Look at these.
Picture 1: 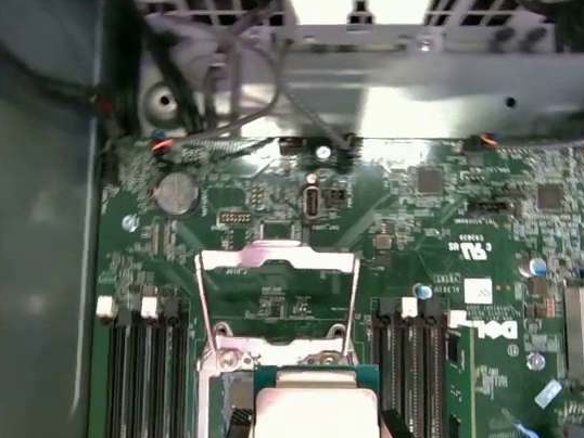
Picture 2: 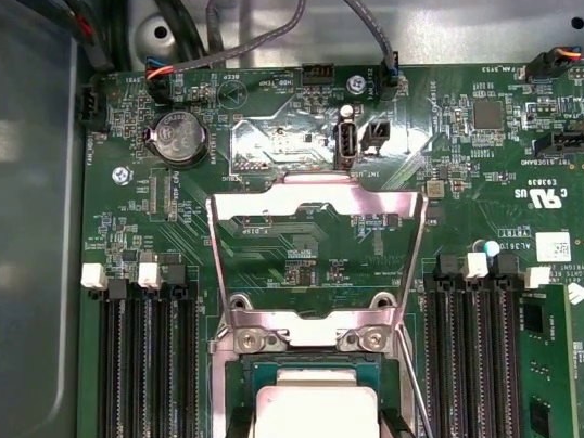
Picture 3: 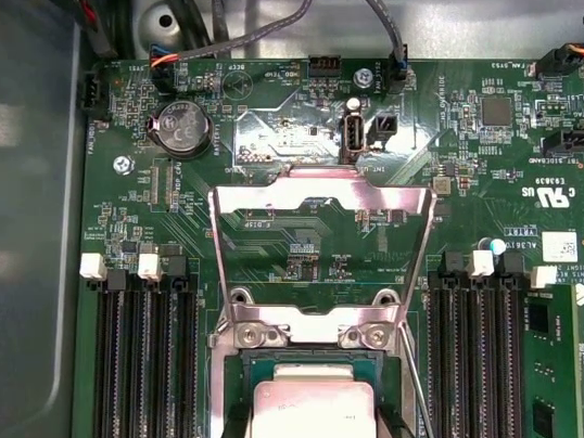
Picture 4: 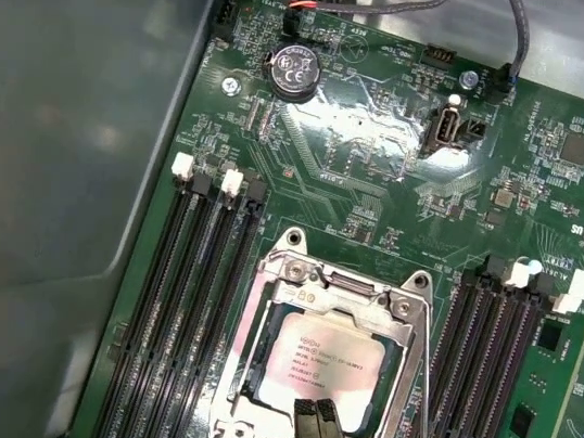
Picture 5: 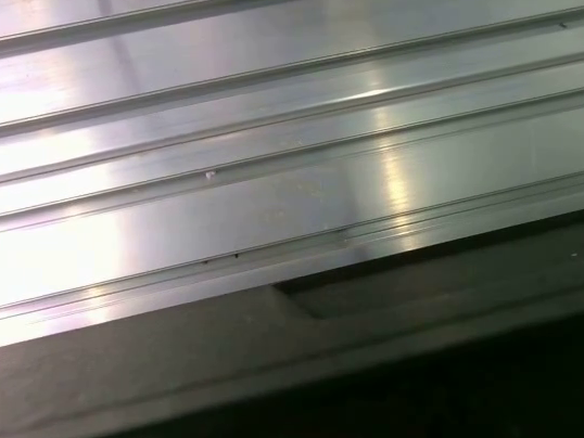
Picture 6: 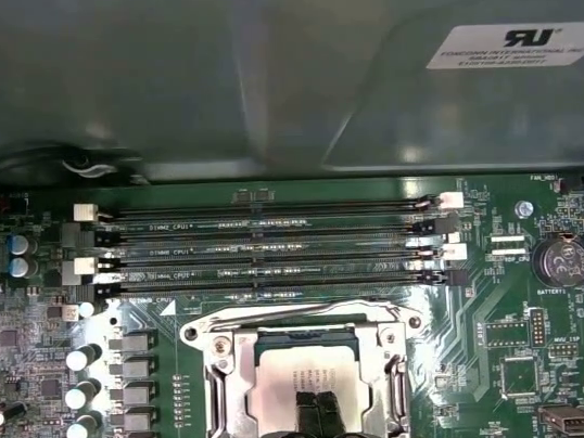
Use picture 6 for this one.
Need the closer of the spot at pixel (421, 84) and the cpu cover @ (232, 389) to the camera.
That's the spot at pixel (421, 84).
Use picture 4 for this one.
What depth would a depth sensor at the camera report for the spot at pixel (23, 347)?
About 0.127m.
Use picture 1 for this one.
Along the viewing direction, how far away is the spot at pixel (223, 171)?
It's roughly 0.213m from the lens.
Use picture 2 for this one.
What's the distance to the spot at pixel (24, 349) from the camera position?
Around 0.135m.
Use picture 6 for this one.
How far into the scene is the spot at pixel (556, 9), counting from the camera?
Depth: 0.070m.
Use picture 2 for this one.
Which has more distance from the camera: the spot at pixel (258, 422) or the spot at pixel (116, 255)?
That would be the spot at pixel (116, 255).
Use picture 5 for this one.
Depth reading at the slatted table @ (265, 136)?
It's roughly 0.202m from the lens.
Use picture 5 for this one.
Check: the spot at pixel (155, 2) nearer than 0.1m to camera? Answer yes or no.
No.
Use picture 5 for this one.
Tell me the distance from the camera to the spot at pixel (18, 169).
0.192m or so.
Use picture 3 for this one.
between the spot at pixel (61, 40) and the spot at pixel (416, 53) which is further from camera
the spot at pixel (416, 53)
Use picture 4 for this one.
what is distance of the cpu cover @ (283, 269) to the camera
Somewhere near 0.173m.
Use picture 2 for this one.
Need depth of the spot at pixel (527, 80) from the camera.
About 0.175m from the camera.
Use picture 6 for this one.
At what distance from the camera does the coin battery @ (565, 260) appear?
Looks like 0.182m.
